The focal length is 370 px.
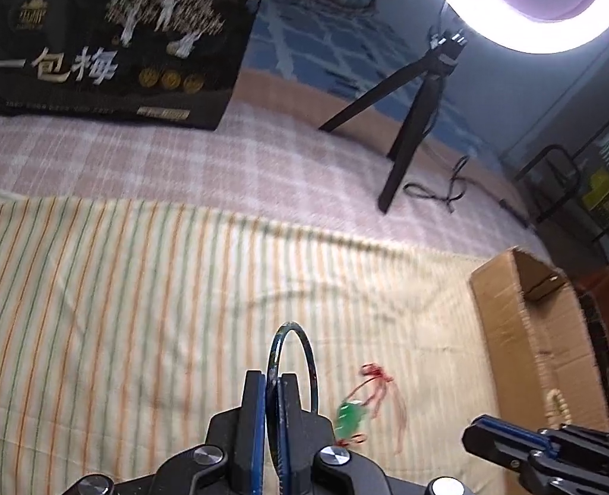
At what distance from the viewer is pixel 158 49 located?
256mm

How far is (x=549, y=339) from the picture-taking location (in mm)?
398

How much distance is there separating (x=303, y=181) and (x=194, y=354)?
202 mm

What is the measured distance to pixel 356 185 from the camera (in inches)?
15.18

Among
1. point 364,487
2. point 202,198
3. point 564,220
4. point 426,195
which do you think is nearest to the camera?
point 364,487

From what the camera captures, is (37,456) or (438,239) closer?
(37,456)

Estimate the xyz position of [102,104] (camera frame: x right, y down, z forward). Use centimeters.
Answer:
(-17.0, -13.0, 26.6)

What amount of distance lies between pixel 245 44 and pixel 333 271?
21.0cm

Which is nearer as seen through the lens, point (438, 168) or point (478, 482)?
point (478, 482)

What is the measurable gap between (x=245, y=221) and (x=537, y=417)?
0.969 ft

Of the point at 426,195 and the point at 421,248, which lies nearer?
the point at 421,248

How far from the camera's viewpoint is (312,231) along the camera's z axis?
300mm

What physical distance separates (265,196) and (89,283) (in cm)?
16.2

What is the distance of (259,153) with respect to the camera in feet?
1.119

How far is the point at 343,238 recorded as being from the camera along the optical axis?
0.309 meters

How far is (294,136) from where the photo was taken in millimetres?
389

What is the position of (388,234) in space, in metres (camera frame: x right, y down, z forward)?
(0.085, -0.014, 0.362)

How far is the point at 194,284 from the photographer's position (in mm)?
228

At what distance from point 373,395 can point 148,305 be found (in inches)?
6.41

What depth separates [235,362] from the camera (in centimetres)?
21.1

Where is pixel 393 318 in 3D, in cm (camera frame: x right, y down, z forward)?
(7.4, 5.7, 29.3)

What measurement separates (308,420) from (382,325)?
8.12 inches

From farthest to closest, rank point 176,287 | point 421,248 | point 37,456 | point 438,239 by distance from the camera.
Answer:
point 438,239 → point 421,248 → point 176,287 → point 37,456
